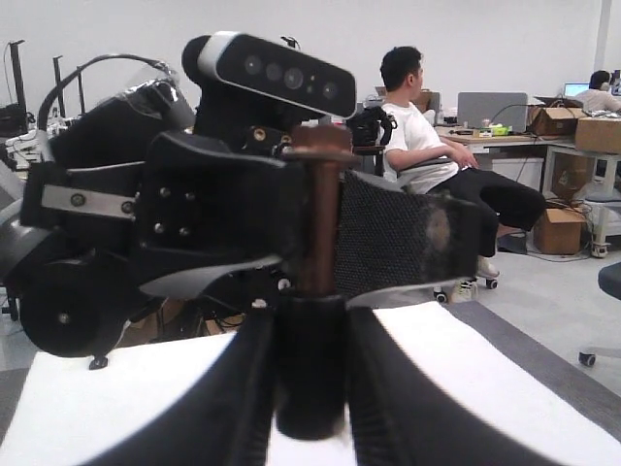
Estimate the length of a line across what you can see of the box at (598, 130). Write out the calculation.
Real size ≈ 19.3 cm
Edge pixels: (597, 150), (599, 118)
Apparent size = √((599 − 597)² + (150 − 118)²) = 32 px
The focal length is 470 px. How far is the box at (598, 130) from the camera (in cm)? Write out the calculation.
Distance = focal length × real size ÷ apparent size = 470 × 19.3 ÷ 32 = 283.5 cm
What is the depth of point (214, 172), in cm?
13.4
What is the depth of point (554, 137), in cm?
330.2
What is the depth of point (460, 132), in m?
3.514
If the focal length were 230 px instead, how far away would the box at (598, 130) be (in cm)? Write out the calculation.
Distance = focal length × real size ÷ apparent size = 230 × 19.3 ÷ 32 = 138.7 cm
